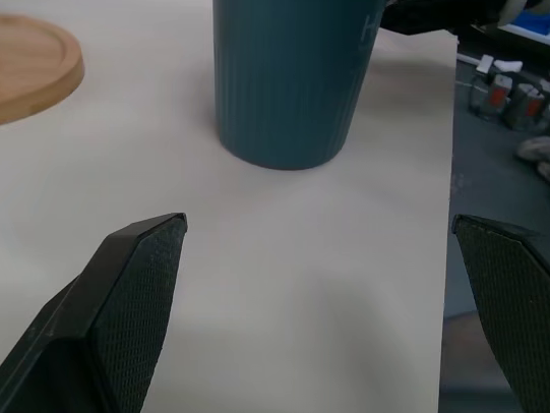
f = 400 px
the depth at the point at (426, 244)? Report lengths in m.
0.182 m.
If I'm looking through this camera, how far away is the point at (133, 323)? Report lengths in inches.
2.8 in.
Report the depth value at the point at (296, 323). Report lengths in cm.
14.4 cm.
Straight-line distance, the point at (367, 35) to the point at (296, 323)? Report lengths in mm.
122 mm.
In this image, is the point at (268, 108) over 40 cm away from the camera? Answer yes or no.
No.
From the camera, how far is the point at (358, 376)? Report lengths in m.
0.134 m.
